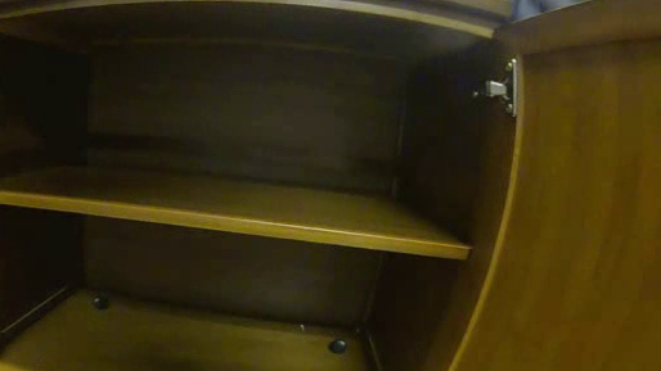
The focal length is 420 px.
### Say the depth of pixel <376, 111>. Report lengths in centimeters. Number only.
65.2

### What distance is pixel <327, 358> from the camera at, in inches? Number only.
23.1

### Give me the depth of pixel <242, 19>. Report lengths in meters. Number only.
0.409

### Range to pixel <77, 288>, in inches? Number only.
24.5

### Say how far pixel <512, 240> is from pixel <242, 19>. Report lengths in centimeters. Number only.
35.0

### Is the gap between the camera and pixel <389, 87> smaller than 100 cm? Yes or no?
Yes

